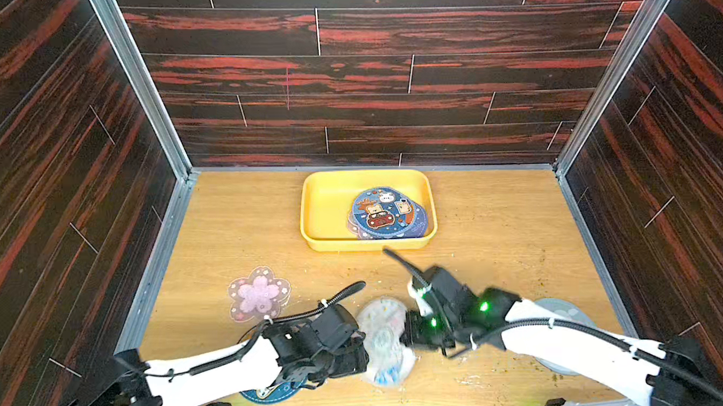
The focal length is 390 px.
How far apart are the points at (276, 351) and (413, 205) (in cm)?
63.9
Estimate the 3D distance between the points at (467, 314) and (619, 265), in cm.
64.1
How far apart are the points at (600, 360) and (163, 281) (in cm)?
92.5
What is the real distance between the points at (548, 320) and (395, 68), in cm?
68.0
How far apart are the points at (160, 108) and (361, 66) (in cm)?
56.0
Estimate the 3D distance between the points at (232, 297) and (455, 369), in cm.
54.1
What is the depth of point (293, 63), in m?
0.960
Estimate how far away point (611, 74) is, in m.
0.980
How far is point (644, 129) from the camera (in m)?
0.896
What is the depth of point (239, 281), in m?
0.975
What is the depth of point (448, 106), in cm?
107.1
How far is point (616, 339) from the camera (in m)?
0.471
